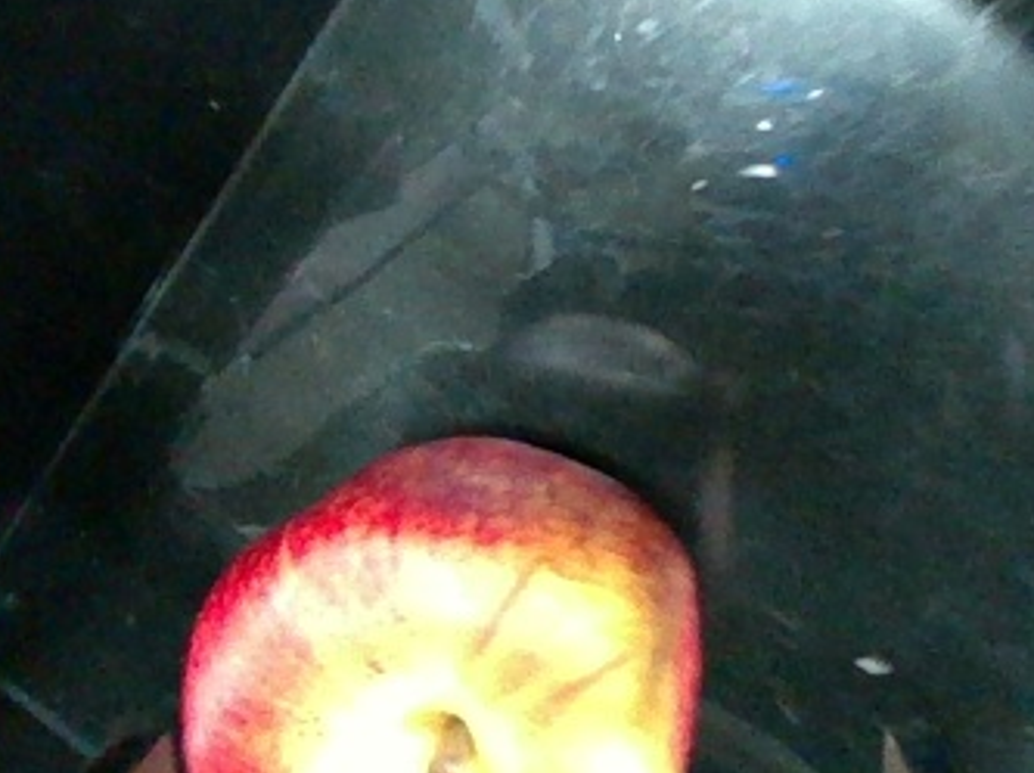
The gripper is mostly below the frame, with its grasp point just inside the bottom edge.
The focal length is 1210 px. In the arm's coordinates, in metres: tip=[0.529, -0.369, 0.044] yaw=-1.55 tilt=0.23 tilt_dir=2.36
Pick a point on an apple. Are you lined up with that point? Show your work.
Apple: at (439, 684)
Going straight down, the gripper lands at: (536, 757)
Error right in the image ≈ -0.010 m
Error up in the image ≈ 0.017 m
Image right, in the arm's axes = (cos(yaw), sin(yaw)) = (cos(-1.55), sin(-1.55)) = (0.021, -1.000)
Image up, in the arm's axes = (-sin(yaw), cos(yaw)) = (1.000, 0.021)
Move = error right · image right + error up · image up = -0.010 · (0.021, -1.000) + 0.017 · (1.000, 0.021) = (0.017, 0.010) m
Goal = tip + move = (0.529, -0.369) + (0.017, 0.010) = (0.546, -0.359) m
Length of the move = √(0.017² + 0.010²) = 0.01972 m
Lined up (within 0.02 m)? 0.01972 < 0.02, so yes
